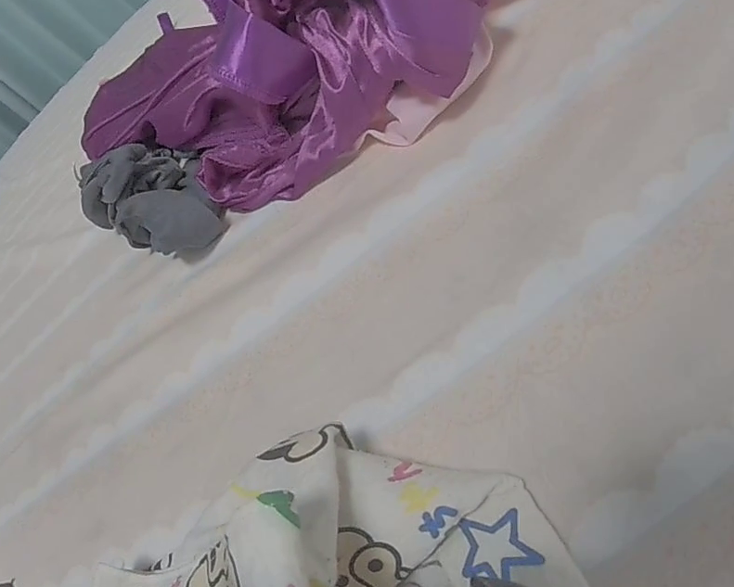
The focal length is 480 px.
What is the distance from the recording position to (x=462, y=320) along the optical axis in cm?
18.6

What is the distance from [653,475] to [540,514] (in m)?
0.035

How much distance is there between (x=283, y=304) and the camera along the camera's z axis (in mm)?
230

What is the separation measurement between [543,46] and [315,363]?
20.3 centimetres

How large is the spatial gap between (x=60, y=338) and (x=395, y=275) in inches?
10.80

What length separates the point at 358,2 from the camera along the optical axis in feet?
0.749

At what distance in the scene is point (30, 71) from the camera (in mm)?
1131

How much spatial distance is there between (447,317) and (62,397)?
262 mm

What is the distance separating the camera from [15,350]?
35.7 cm

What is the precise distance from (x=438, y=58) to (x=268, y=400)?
0.571ft

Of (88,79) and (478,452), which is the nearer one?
(478,452)

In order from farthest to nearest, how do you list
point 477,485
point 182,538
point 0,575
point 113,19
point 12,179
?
point 113,19
point 12,179
point 0,575
point 182,538
point 477,485

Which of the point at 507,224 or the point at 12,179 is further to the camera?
the point at 12,179

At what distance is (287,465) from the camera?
0.147 meters

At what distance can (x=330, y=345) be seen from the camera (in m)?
0.206

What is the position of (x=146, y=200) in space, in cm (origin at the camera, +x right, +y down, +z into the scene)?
(-13.1, -5.9, 26.9)

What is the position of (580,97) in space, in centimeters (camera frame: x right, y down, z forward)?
(10.1, -9.0, 21.7)

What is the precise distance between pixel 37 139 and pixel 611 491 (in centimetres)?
106.8

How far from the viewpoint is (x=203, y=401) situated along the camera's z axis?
0.220 meters

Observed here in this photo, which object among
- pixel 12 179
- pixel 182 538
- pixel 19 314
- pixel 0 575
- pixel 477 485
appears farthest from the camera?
pixel 12 179

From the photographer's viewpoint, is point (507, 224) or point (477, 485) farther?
point (507, 224)

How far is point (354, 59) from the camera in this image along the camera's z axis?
238mm

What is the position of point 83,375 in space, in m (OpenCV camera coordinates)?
(-0.188, 0.053, 0.280)
